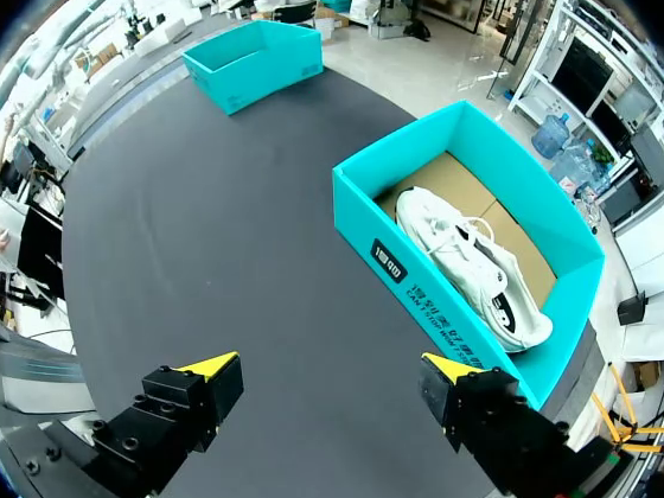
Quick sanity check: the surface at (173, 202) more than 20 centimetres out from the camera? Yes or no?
yes
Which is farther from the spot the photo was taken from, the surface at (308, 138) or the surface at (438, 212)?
the surface at (308, 138)
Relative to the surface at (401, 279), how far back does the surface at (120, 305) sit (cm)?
around 5.8 centimetres
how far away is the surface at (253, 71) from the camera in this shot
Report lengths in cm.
around 46.4 centimetres
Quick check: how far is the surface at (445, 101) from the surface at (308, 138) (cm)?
around 194.2 centimetres
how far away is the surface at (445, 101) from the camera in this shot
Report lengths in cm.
around 173.1 centimetres
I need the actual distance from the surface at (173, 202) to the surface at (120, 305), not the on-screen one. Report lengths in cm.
around 24.0 centimetres
